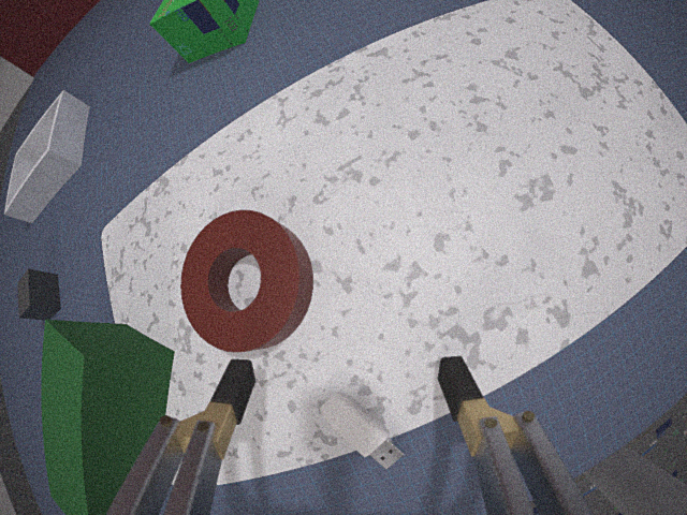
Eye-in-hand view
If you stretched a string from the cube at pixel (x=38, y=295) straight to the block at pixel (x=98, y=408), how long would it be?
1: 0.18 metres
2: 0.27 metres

1

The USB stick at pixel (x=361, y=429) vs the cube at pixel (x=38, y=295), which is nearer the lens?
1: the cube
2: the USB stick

2

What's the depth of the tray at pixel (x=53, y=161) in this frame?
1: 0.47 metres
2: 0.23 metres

2

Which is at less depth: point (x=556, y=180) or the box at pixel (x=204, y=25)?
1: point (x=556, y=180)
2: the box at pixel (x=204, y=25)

1

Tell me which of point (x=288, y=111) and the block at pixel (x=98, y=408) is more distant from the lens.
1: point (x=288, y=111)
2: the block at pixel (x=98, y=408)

1

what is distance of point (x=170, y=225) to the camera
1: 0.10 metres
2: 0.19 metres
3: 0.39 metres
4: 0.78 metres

2

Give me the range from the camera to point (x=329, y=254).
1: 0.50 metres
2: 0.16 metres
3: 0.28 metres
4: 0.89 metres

2

